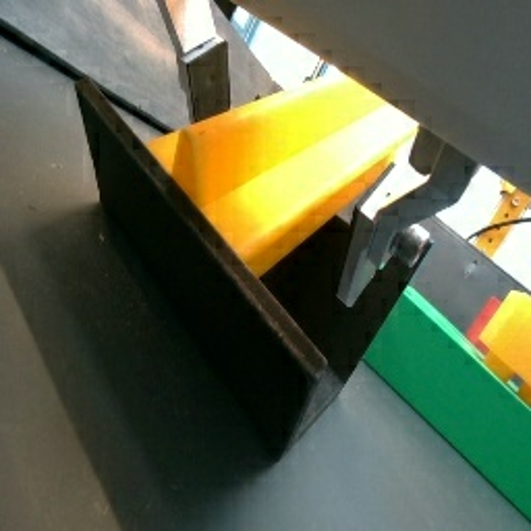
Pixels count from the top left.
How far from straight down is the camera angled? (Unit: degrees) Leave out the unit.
76

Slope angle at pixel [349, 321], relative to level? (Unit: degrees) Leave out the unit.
88

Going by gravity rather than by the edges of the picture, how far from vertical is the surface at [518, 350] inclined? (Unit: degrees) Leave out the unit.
2

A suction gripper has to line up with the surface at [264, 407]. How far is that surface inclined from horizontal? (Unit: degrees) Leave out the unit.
52

